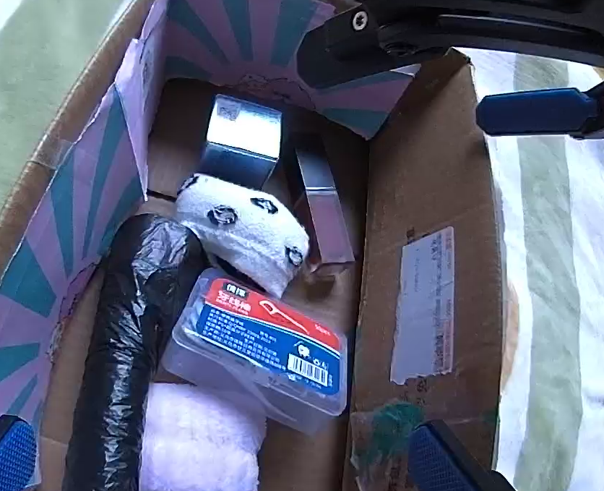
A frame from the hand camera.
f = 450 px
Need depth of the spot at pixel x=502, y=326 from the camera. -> Approx. 0.152 m.
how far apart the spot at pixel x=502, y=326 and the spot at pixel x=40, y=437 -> Approx. 0.199 m.
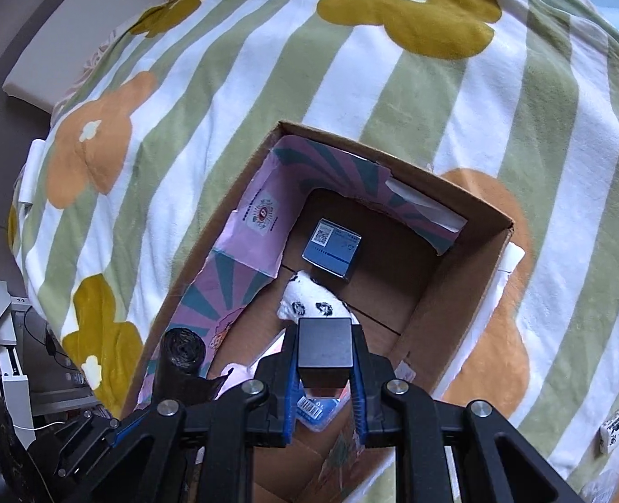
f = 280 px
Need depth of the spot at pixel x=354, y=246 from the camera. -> Approx. 0.207 m.
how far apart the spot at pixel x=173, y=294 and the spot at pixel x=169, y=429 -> Approx. 0.131 m.
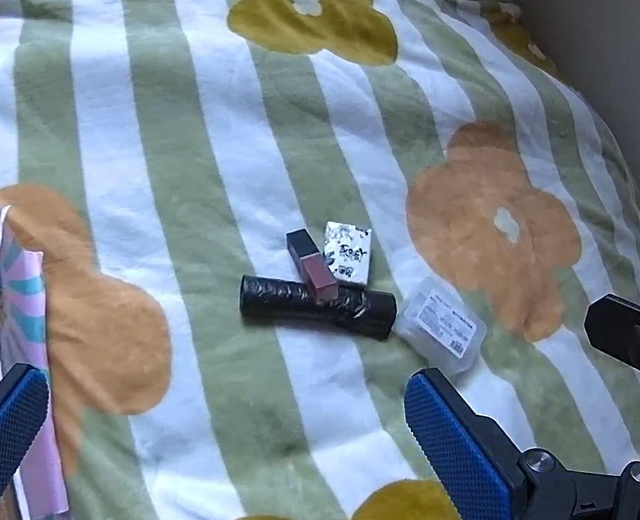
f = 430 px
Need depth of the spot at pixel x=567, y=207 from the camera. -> Approx. 0.551 m.
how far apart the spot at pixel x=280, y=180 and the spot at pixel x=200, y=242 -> Approx. 0.109 m.
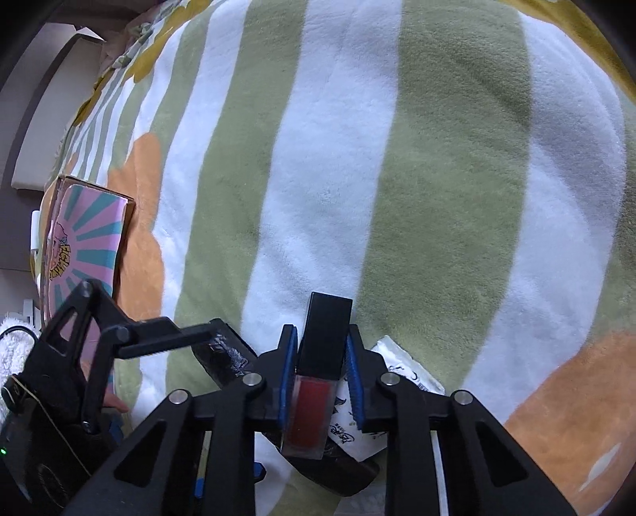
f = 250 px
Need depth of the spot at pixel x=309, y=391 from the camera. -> Approx. 0.108 m.
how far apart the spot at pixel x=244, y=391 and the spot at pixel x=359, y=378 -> Approx. 0.040 m.
